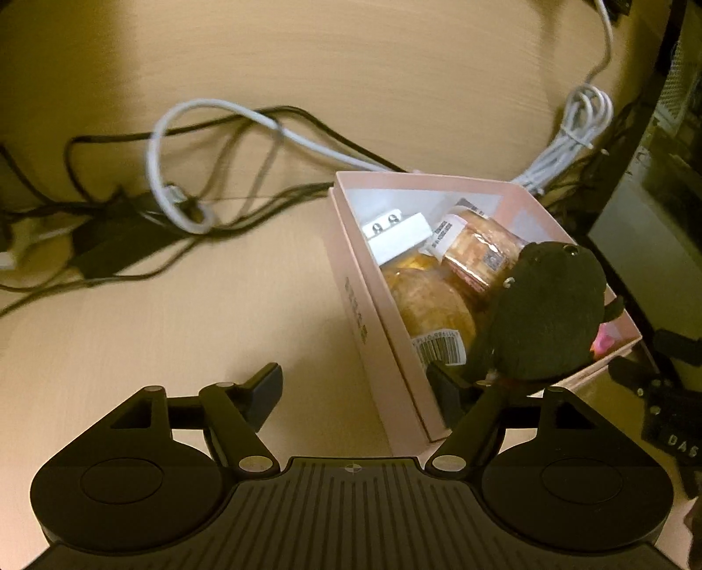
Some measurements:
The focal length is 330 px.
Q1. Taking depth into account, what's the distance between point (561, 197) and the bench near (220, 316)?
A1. roughly 16.1 inches

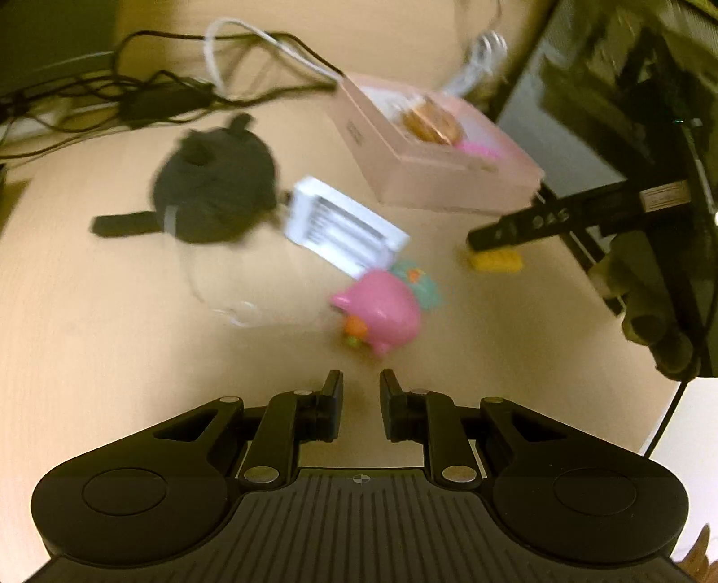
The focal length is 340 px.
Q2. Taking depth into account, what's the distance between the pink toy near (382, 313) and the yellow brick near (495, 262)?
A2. roughly 6.0 inches

